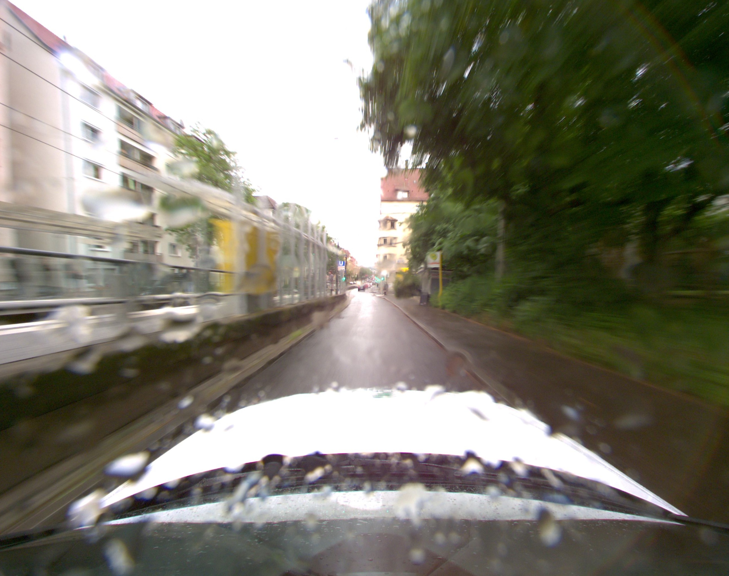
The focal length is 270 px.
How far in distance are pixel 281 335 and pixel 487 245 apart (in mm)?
10270

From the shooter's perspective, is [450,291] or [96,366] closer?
[96,366]

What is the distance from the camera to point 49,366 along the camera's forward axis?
209 cm

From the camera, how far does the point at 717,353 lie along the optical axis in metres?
3.65

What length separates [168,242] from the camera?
1152 inches

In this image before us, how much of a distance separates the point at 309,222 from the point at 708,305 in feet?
37.1

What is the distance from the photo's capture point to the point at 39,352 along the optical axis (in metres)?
2.33

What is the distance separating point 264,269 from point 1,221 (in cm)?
1093

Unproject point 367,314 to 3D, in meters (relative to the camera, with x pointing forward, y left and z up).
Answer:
(14.90, 0.10, -1.52)

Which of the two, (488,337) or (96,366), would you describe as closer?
(96,366)

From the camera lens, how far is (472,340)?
6951 millimetres

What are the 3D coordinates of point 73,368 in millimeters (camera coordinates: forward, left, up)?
(2259, 2451, -671)

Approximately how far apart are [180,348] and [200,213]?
3.06m

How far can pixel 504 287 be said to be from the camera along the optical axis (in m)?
9.47

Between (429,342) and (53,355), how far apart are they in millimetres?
6562

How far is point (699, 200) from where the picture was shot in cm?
1665

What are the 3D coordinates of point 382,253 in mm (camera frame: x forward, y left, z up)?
(51473, -2515, 6139)

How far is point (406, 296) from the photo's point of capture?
106ft

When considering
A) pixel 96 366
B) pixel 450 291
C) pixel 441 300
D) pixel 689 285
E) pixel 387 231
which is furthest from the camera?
pixel 387 231

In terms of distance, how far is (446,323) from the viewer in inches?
401

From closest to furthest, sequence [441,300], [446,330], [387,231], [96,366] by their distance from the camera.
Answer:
[96,366], [446,330], [441,300], [387,231]

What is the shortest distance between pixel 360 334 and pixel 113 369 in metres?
6.26
